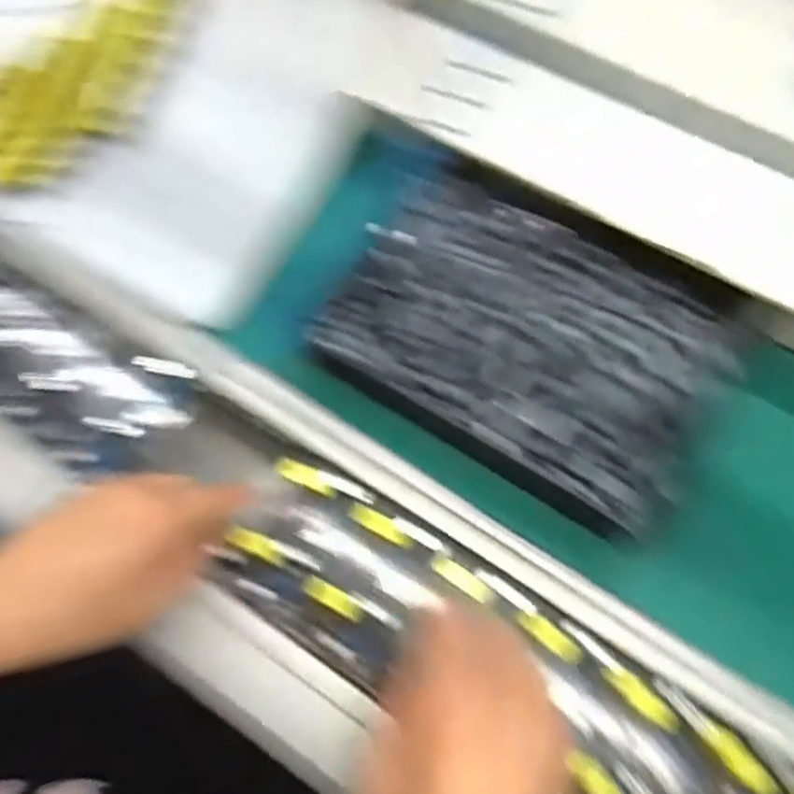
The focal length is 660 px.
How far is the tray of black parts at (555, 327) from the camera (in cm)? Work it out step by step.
Endpoints: (369, 231), (705, 423)
Actual span ~ 23.3 cm
Span in pixels = sqrt((705 - 369)**2 + (423 - 231)**2) = 387 px
Depth = focal length * actual span / span in pixels = 660 * 23.3 / 387 = 39.7 cm
